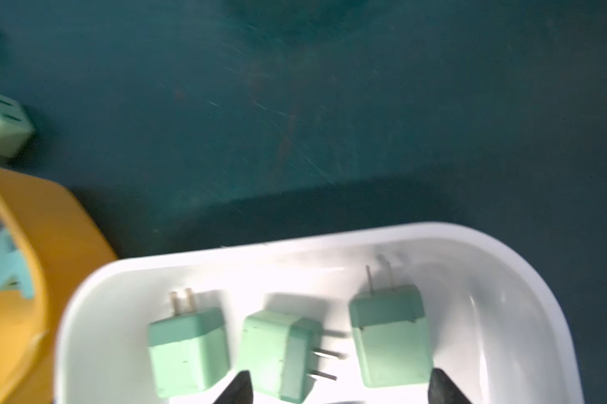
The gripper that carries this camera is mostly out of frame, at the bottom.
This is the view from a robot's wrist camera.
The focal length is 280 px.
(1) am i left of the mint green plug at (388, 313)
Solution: yes
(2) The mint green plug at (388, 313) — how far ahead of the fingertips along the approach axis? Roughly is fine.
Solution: roughly 2 inches
